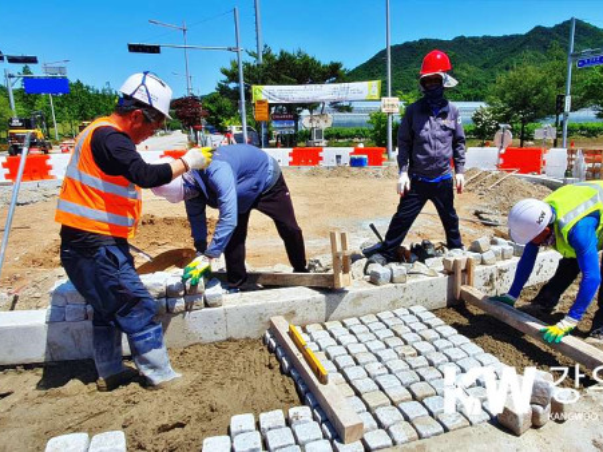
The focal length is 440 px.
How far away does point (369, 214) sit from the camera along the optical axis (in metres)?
8.48

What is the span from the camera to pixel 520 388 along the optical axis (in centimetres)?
223

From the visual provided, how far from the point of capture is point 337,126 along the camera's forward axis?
47244 millimetres

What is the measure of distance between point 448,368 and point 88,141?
2.55 meters

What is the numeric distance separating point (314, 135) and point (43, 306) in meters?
20.8

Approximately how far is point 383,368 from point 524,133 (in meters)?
37.2

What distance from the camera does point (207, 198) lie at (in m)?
3.57

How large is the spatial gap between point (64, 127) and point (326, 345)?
65.1 metres

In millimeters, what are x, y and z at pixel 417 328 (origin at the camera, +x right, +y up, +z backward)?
(907, -796, -3383)

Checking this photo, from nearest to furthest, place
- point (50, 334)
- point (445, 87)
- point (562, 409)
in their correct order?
point (562, 409) → point (50, 334) → point (445, 87)

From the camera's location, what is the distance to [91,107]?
50.2 m

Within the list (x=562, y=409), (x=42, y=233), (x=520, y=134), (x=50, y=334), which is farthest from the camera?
(x=520, y=134)

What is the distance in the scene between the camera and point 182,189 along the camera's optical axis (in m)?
3.41

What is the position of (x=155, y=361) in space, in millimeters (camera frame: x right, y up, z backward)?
(-920, -863, -2895)

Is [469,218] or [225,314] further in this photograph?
[469,218]

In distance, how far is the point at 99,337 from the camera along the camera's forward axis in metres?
2.98

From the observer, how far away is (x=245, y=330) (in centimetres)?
350

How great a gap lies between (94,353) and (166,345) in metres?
0.54

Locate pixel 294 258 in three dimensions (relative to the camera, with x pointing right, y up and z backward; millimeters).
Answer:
(-55, -301, -4087)

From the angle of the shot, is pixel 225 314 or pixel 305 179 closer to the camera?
pixel 225 314

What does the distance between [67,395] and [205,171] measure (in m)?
1.70

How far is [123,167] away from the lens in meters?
2.60

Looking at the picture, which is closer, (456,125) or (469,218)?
(456,125)
